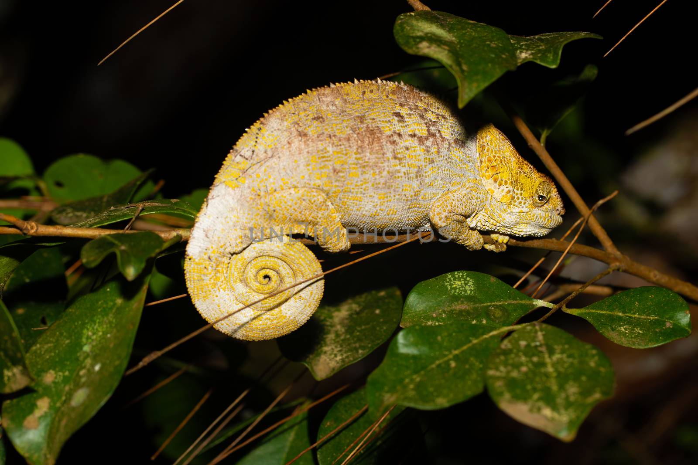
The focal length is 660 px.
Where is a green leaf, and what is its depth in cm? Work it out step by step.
Position in the image: (475, 47)
Edge pixels: (396, 38), (600, 38)
Span in pixels = 600 - 396 = 204 px
Actual span ≈ 6.0 cm
Distance from the camera = focal length * actual span / span in pixels = 660 * 6.0 / 204 = 19.4 cm
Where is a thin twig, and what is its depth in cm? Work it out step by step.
Position in the image: (559, 177)
Edge pixels: (501, 99), (616, 254)
Span in pixels = sqrt((616 - 501)^2 + (254 - 99)^2) = 193 px
Actual span ≈ 7.0 cm
Distance from the camera = focal length * actual span / span in pixels = 660 * 7.0 / 193 = 23.9 cm
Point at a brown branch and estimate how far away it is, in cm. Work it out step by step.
Position in the image: (552, 247)
Edge pixels: (0, 227), (694, 286)
Span in pixels = sqrt((694 - 0)^2 + (286 - 227)^2) = 697 px
Actual span ≈ 25.2 cm
Distance from the camera = focal length * actual span / span in pixels = 660 * 25.2 / 697 = 23.9 cm
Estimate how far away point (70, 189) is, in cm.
33.6
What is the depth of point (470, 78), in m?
0.179
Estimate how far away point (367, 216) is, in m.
0.246
